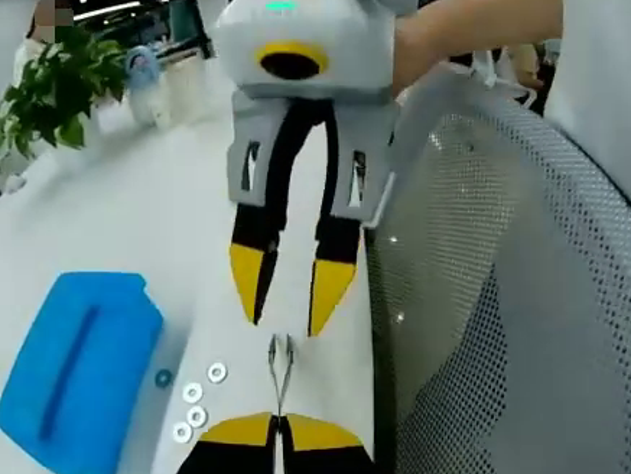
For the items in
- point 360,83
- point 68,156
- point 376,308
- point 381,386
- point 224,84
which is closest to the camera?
point 360,83

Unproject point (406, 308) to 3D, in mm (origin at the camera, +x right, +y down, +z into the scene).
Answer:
(75, 57, 236)

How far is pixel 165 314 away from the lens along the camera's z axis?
247mm

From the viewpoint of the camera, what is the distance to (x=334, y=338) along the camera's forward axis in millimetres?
220

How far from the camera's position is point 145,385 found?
197mm

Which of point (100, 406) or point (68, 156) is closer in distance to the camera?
point (100, 406)

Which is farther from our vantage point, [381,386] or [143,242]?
[143,242]

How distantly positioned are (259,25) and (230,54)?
2.0cm

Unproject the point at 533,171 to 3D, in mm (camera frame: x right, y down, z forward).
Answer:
(138, -44, 154)

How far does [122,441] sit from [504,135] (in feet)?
1.172

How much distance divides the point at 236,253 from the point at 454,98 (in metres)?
0.221

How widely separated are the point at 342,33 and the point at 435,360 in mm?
196

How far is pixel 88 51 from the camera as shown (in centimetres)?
41.8

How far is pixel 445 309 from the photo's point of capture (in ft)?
0.651

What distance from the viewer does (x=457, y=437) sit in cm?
13.6

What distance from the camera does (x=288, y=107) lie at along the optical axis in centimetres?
15.1

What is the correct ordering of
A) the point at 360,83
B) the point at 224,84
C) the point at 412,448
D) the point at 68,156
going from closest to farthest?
the point at 360,83 → the point at 412,448 → the point at 68,156 → the point at 224,84

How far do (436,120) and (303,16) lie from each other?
0.207 metres

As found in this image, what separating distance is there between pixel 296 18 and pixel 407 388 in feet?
0.746

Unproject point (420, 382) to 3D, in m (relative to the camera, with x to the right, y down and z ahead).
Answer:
(0.077, 0.100, 0.190)

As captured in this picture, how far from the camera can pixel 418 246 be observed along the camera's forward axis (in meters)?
0.249

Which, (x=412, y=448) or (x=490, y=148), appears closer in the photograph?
(x=412, y=448)

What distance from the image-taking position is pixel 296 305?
0.801ft
